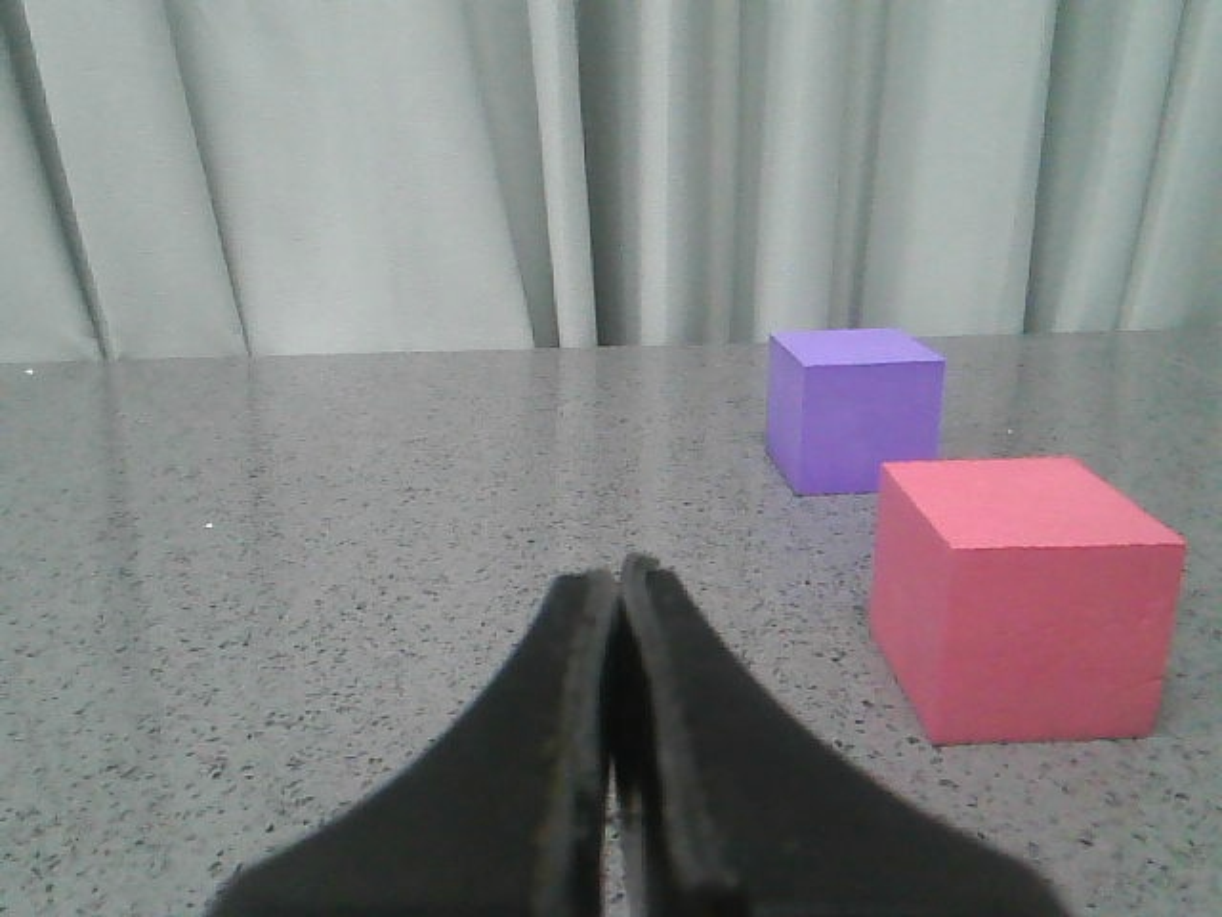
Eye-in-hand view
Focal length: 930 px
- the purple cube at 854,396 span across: 79 millimetres
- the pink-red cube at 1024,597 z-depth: 239 millimetres
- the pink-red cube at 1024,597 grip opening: 85 millimetres
